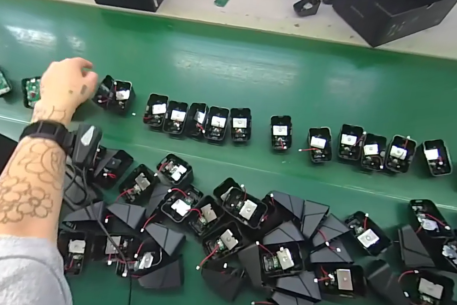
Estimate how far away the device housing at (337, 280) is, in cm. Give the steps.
Endpoints: (316, 279), (365, 279)
Physical size ≈ 7.6 cm
Size in the image = 365 - 316 = 49 px
Focal length ≈ 240 px
Depth = focal length × physical size / size in the image = 240 × 7.6 / 49 = 37.2 cm
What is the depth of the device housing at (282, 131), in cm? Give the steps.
Endpoints: (281, 115), (281, 151)
Physical size ≈ 7.3 cm
Size in the image = 151 - 115 = 36 px
Depth = focal length × physical size / size in the image = 240 × 7.3 / 36 = 48.7 cm
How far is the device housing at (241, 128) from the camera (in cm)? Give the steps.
Endpoints: (241, 108), (241, 144)
Physical size ≈ 7.5 cm
Size in the image = 144 - 108 = 36 px
Depth = focal length × physical size / size in the image = 240 × 7.5 / 36 = 50.0 cm
